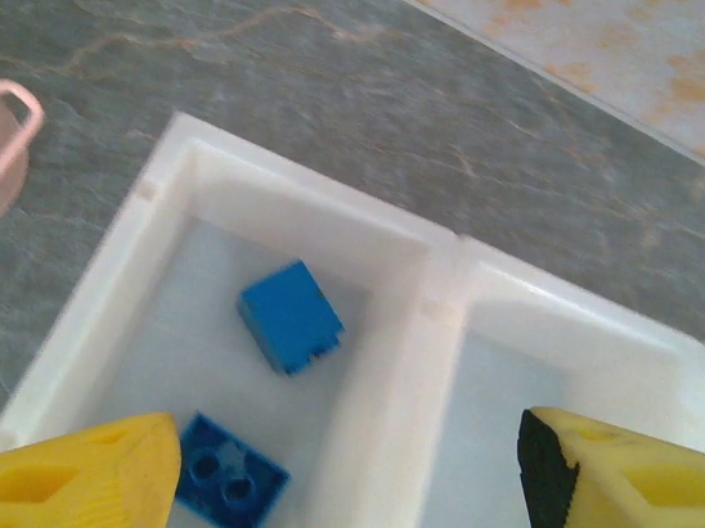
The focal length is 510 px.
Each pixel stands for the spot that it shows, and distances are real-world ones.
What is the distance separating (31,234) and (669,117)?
1.410ft

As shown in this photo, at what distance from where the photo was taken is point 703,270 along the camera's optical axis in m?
0.348

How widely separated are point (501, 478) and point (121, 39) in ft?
1.022

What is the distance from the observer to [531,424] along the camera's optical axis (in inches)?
3.45

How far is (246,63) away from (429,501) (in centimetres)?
25.7

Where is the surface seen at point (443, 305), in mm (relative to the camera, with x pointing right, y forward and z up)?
(34, 194, -16)

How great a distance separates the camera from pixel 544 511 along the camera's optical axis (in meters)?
0.084

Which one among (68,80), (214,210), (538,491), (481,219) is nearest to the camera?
(538,491)

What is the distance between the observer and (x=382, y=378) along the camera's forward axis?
0.195 m

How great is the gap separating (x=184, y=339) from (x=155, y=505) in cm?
15.8

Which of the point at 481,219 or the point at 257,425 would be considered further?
the point at 481,219

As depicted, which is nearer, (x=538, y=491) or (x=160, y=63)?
(x=538, y=491)

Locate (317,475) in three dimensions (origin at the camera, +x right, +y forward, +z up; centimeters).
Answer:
(-1.6, 23.0, -9.6)

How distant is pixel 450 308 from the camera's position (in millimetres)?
194

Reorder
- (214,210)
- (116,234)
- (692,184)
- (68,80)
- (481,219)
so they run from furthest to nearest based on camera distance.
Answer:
1. (692,184)
2. (481,219)
3. (68,80)
4. (214,210)
5. (116,234)

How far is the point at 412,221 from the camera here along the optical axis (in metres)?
0.202

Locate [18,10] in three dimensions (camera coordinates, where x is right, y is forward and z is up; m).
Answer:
(-0.180, 0.261, 0.137)

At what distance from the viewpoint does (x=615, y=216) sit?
0.339m

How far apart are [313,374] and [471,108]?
0.202 meters

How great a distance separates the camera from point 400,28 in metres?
0.335

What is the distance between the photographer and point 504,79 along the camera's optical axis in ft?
1.144

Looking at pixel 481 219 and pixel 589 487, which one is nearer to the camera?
pixel 589 487

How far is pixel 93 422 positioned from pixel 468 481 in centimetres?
17.8
